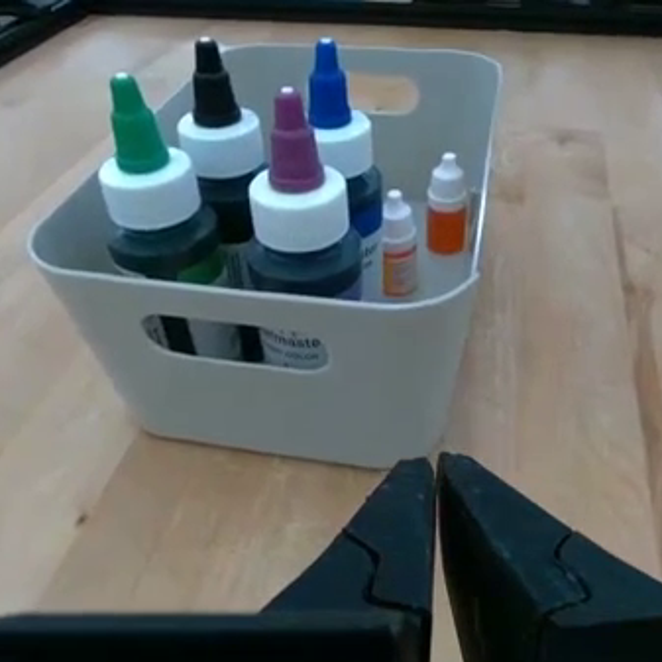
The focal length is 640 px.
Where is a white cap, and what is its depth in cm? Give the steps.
Location: (154, 203)
Opposite edges: (104, 201), (194, 178)
Size in pixels = sqrt((194 - 104)^2 + (201 - 178)^2) = 93 px
Physical size ≈ 2.6 cm
Depth = focal length * physical size / size in pixels = 640 * 2.6 / 93 = 17.9 cm
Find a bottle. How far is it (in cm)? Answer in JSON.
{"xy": [165, 244], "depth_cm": 19.3}
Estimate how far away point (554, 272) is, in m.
0.311
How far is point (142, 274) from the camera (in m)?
0.195
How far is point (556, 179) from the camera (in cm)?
37.7
